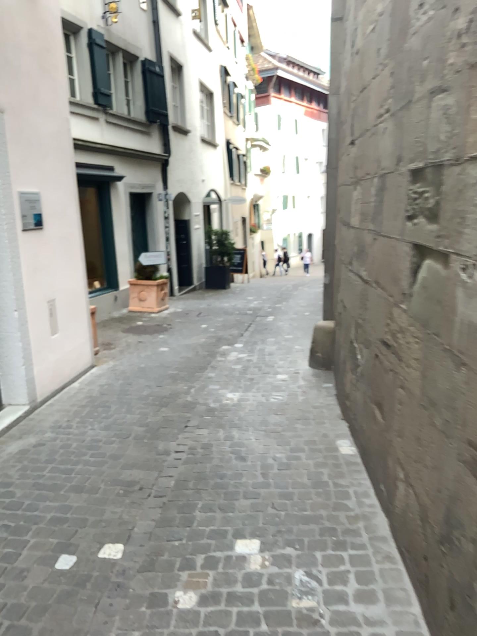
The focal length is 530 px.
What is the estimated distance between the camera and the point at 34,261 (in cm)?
429

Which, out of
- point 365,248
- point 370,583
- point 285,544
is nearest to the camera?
point 370,583

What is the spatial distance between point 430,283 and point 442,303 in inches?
3.5

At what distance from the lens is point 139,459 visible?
3410mm

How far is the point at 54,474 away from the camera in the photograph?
3240 mm

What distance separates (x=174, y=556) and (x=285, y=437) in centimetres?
140

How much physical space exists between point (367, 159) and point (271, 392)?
7.72 ft

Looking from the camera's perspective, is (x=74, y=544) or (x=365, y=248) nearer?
(x=74, y=544)

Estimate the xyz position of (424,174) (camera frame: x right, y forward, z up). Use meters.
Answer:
(0.76, 2.18, 0.56)

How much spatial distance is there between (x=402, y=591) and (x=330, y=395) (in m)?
2.53

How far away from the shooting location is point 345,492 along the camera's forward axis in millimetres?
2914

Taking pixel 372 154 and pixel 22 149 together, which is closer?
pixel 372 154

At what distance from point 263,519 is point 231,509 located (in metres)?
0.20

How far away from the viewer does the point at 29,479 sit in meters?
3.18

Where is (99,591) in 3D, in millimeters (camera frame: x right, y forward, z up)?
(-573, 2215, -1162)

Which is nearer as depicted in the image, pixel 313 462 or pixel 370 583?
pixel 370 583

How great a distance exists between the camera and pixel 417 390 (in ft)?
7.17

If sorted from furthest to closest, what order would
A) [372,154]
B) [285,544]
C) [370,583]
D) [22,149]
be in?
[22,149] → [372,154] → [285,544] → [370,583]

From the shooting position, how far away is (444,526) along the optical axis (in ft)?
5.55

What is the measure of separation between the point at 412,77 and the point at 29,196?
3.06 m

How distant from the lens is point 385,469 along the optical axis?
2.64 meters

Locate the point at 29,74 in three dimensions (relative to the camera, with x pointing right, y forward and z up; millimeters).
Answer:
(-1614, 4152, 1838)

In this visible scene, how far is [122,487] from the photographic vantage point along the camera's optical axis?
3.08 m
